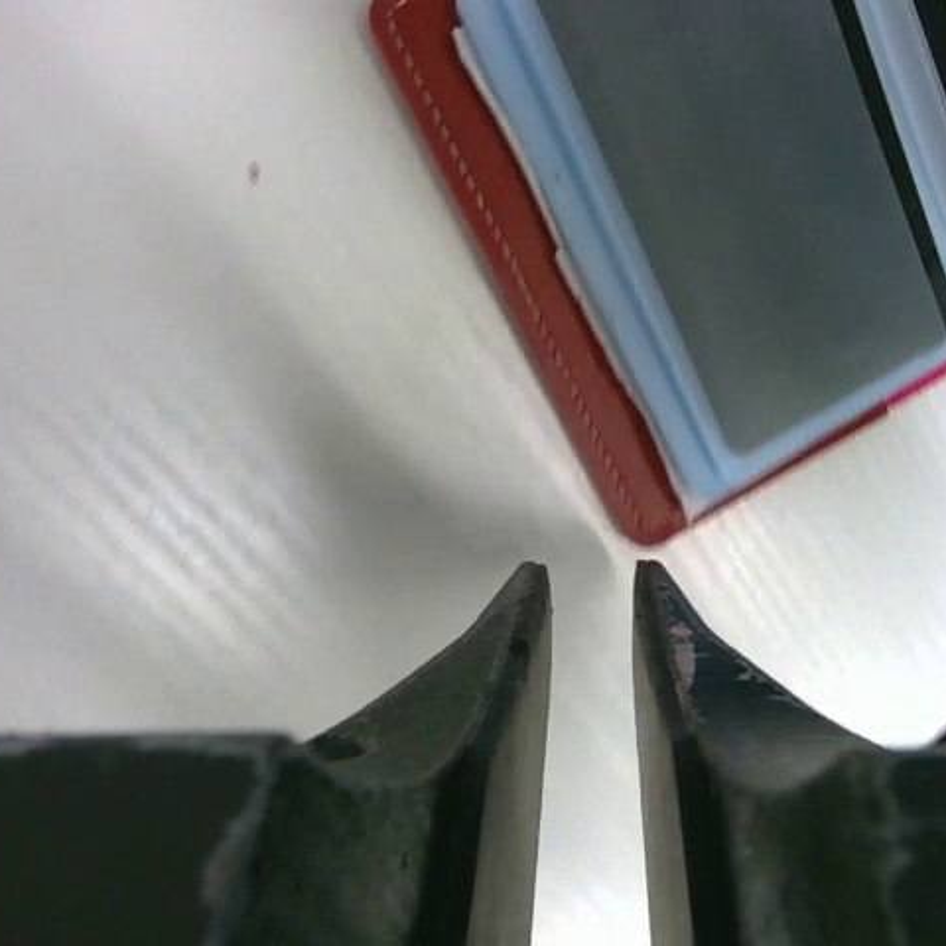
How far am I from the card holder at 816,186, measured at the fingertips? [cm] Round it. Digits only.
8
